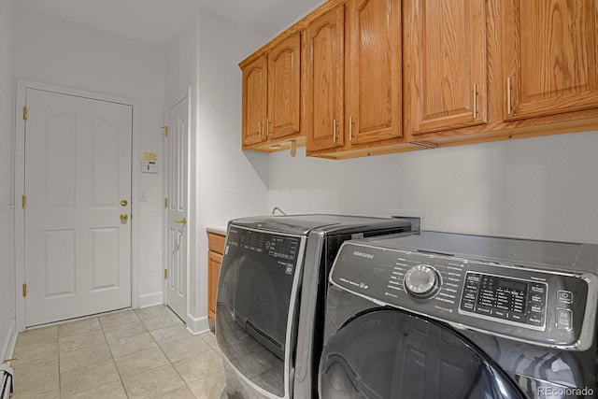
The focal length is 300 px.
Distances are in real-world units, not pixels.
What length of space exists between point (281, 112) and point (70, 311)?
103 inches

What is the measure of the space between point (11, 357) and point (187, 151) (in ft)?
6.30

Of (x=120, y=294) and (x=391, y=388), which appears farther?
(x=120, y=294)

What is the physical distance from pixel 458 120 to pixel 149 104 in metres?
2.98

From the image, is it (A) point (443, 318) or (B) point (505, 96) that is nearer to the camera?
(A) point (443, 318)

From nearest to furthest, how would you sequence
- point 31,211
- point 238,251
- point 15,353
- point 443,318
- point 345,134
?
point 443,318, point 238,251, point 345,134, point 15,353, point 31,211

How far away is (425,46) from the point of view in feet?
4.61

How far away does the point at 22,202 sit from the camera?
8.25 feet

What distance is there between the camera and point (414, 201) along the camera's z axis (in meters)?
1.75

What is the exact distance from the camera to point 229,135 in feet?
8.92

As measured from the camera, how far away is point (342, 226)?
49.7 inches

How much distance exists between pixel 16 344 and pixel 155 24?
113 inches

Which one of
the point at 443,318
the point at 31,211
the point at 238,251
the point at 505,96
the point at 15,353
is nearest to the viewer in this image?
the point at 443,318

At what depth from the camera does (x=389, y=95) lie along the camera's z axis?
156cm

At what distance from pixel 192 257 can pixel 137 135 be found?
1431 mm

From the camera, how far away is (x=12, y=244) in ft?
7.93

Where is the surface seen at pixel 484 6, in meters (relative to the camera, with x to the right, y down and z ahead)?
(0.75, -0.78, 1.22)

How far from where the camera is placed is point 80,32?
2.79m

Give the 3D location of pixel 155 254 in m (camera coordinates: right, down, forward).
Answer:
(-1.52, 0.59, 3.20)

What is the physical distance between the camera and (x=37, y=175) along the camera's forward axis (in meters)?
2.59

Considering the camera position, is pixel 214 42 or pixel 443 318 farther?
pixel 214 42

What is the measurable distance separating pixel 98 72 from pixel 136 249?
1.76 meters

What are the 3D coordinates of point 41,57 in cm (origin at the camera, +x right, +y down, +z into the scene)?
(-224, -124, 262)
